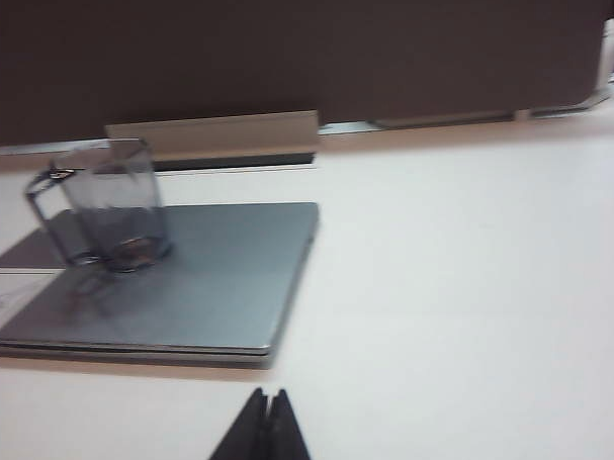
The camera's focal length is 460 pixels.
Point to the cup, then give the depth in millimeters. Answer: (111, 202), 390 mm
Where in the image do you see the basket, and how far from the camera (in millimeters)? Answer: I can't tell, because I don't see any basket.
